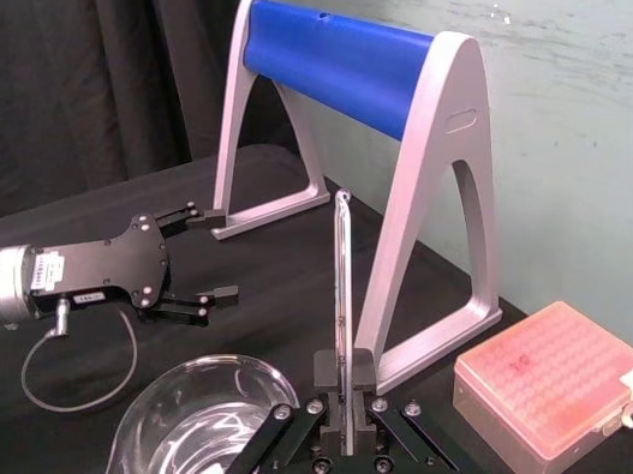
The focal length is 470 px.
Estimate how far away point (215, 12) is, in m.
0.92
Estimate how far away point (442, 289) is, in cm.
49.3
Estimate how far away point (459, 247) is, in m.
0.92
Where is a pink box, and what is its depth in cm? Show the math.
Position in the image: (554, 384)
Opposite edges: (479, 433), (623, 343)
Size in pixels = √((623 − 479)² + (433 − 343)²) = 170 px
Actual size ≈ 12.7 cm
Depth = focal length × actual size ÷ size in pixels = 470 × 12.7 ÷ 170 = 35.1 cm
